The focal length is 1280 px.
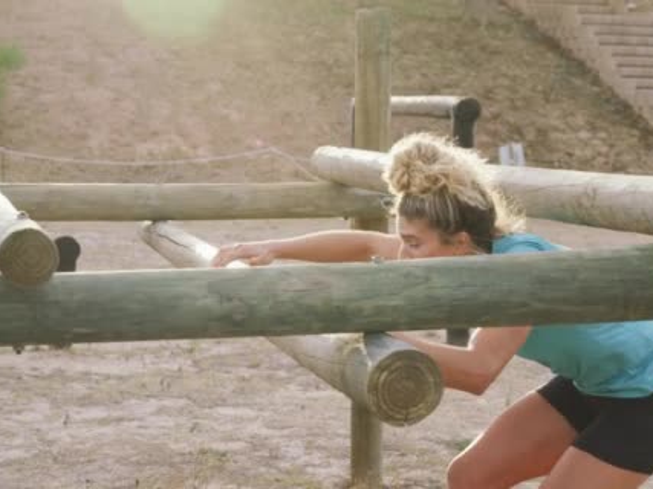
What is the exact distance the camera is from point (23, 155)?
15.6 meters

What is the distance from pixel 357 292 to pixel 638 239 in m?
11.8

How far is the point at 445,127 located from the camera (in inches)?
760

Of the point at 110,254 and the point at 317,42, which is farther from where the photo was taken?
the point at 317,42

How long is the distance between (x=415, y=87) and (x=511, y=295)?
1737 centimetres

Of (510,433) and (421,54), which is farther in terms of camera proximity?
(421,54)

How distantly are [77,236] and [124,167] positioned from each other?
14.4 ft

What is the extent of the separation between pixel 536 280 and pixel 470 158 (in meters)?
0.39

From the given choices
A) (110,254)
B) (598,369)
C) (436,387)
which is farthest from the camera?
(110,254)

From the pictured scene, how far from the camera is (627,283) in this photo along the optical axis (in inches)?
121

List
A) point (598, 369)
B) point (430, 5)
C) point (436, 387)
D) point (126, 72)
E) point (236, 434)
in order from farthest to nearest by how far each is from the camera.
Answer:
1. point (430, 5)
2. point (126, 72)
3. point (236, 434)
4. point (598, 369)
5. point (436, 387)

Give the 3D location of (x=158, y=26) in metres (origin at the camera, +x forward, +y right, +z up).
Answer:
(20.62, -2.71, 3.51)

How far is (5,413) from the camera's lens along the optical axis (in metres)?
6.76

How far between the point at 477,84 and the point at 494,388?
43.9ft

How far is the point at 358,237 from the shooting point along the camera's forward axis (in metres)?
3.83

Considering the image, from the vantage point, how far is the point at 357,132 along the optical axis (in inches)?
221

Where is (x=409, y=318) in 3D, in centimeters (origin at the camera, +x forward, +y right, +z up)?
(292, 19, -17)

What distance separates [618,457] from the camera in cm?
326

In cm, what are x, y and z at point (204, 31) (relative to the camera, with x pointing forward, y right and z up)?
(2079, -199, 347)

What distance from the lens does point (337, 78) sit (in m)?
20.1

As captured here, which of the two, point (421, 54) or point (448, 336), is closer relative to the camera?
point (448, 336)

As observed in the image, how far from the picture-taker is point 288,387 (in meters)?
7.53

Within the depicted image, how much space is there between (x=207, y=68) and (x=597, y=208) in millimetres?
16619
